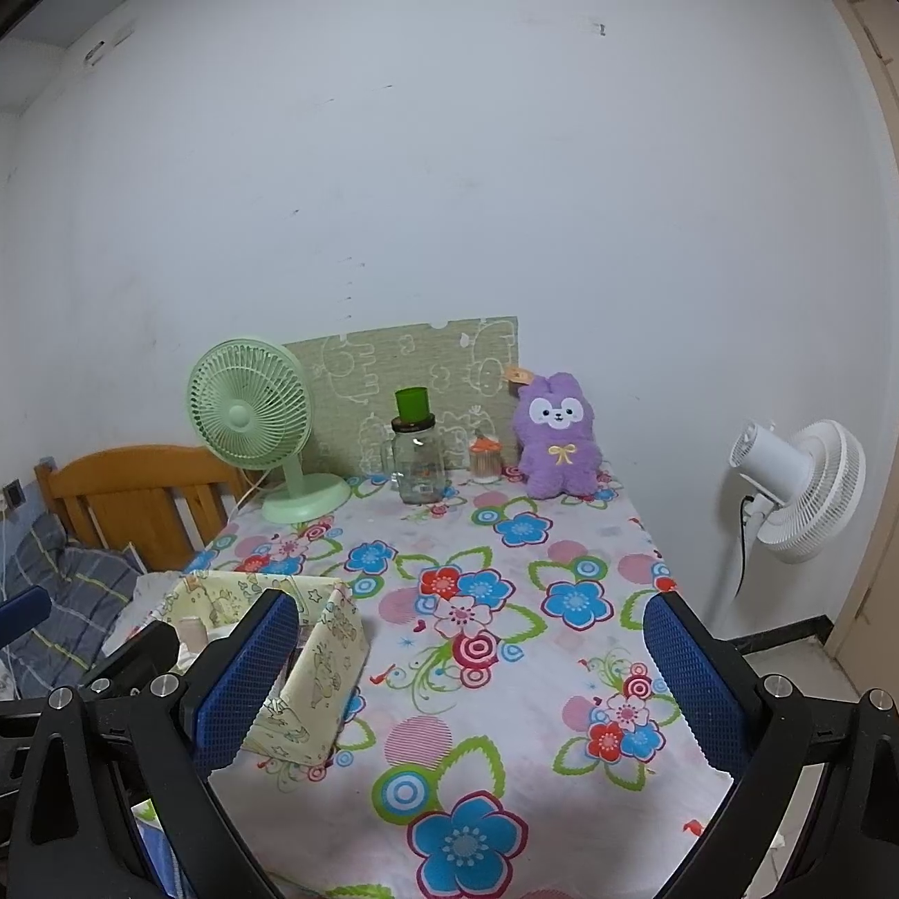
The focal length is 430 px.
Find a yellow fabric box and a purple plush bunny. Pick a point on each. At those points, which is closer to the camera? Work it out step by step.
Yellow fabric box: pixel (313, 684), depth ≈ 28.7 cm
Purple plush bunny: pixel (557, 435), depth ≈ 68.2 cm
Comparison: 28.7 < 68.2
Closer: yellow fabric box
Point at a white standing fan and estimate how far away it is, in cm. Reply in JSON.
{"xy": [799, 484], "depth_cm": 60.9}
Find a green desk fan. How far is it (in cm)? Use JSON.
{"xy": [259, 429], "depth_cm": 58.5}
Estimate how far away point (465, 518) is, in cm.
66.0
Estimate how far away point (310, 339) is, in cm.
75.0
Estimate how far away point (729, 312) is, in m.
0.689
